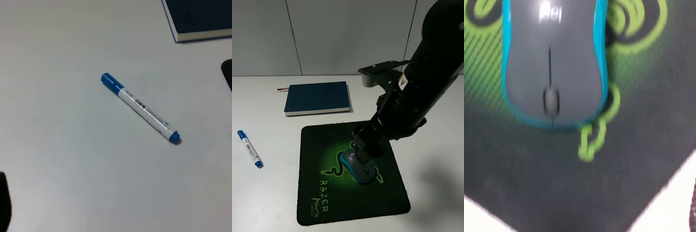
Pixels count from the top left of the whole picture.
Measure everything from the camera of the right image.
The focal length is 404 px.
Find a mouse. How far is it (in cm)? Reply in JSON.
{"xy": [554, 47], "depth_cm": 21.0}
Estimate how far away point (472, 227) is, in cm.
27.6
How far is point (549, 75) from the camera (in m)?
0.215
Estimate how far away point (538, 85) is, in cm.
21.9
